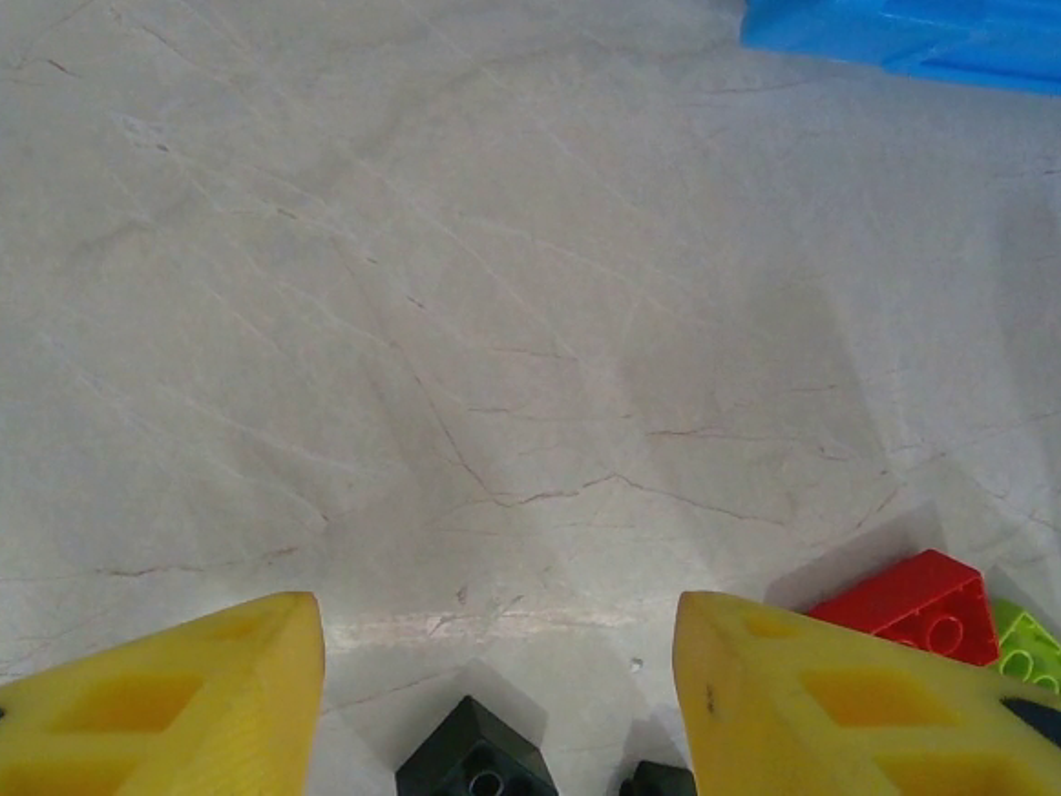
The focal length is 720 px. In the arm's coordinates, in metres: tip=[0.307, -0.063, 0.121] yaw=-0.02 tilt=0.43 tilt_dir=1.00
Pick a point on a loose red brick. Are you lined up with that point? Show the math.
Loose red brick: at (921, 605)
Going straight down, the gripper lands at: (404, 458)
Offset right in the picture ≈ 0.148 m
Offset up in the picture ≈ -0.048 m
Picture right, in the arm's axes = (cos(yaw), sin(yaw)) = (cos(-0.02), sin(-0.02)) = (1.000, -0.020)
Picture up, in the arm's axes = (-sin(yaw), cos(yaw)) = (0.020, 1.000)
Move = offset right · picture right + offset up · picture up = 0.148 · (1.000, -0.020) + (-0.048) · (0.020, 1.000) = (0.147, -0.051) m
New position = tip + move = (0.307, -0.063) + (0.147, -0.051) = (0.454, -0.114) m
Length of the move = √(0.147² + (-0.051)²) = 0.156 m
Lined up (within 0.02 m)? 0.156 ≥ 0.02, so no
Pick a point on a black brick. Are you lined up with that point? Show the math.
Black brick: at (475, 758)
Going straight down, the gripper lands at: (404, 458)
Offset right in the picture ≈ 0.015 m
Offset up in the picture ≈ -0.079 m
Picture right, in the arm's axes = (cos(yaw), sin(yaw)) = (cos(-0.02), sin(-0.02)) = (1.000, -0.020)
Picture up, in the arm's axes = (-sin(yaw), cos(yaw)) = (0.020, 1.000)
Move = offset right · picture right + offset up · picture up = 0.015 · (1.000, -0.020) + (-0.079) · (0.020, 1.000) = (0.013, -0.079) m
New position = tip + move = (0.307, -0.063) + (0.013, -0.079) = (0.320, -0.142) m
Length of the move = √(0.013² + (-0.079)²) = 0.080 m
Lined up (within 0.02 m)? 0.080 ≥ 0.02, so no
